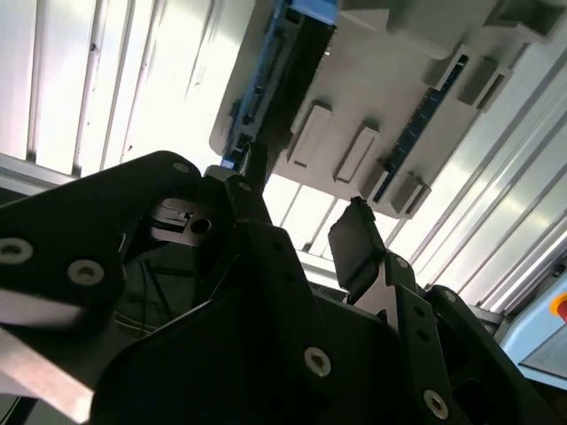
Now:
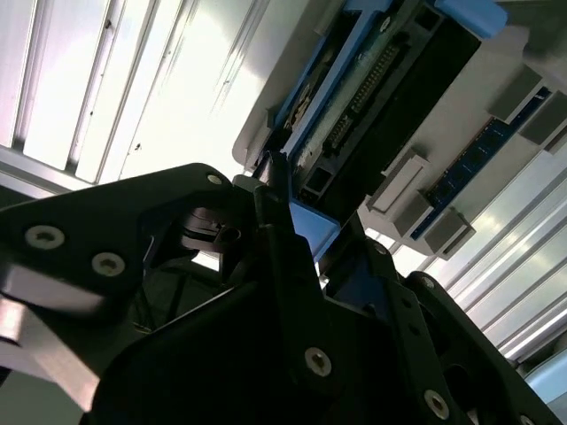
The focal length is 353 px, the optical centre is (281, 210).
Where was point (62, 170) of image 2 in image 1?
[69, 175]
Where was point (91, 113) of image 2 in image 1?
[88, 123]
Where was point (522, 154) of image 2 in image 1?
[465, 116]
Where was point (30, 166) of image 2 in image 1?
[42, 173]
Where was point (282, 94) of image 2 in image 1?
[244, 88]
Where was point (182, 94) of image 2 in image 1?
[160, 98]
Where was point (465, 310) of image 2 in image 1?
[443, 268]
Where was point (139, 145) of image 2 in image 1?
[131, 146]
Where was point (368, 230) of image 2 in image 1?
[338, 200]
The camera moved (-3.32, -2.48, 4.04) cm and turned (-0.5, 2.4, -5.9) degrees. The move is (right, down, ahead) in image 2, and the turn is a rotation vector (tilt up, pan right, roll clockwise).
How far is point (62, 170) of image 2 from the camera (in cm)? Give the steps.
Same point in image 1: (69, 175)
Lens distortion: small
Corrected for the turn = (69, 175) rotated by (0.5, -2.4, 5.9) degrees = (53, 148)
Disparity in y = 148 - 170 = -22 px
Pixels from centre = 148 - 210 = -62 px
Depth = (focal length × move down - pixels from centre × move ahead) / disparity = (353 × (-2.48) - (-62) × 4.04) / (-22) = (-875.44 - (-250.48)) / (-22) = -624.96 / (-22) = 28.4 cm
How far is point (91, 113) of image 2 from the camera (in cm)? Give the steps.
Same point in image 1: (88, 123)
Lens distortion: small
Corrected for the turn = (88, 123) rotated by (0.5, -2.4, 5.9) degrees = (78, 97)
Disparity in y = 97 - 113 = -16 px
Pixels from centre = 97 - 210 = -113 px
Depth = (focal length × move down - pixels from centre × move ahead) / disparity = (353 × (-2.48) - (-113) × 4.04) / (-16) = (-875.44 - (-456.52)) / (-16) = -418.92 / (-16) = 26.2 cm
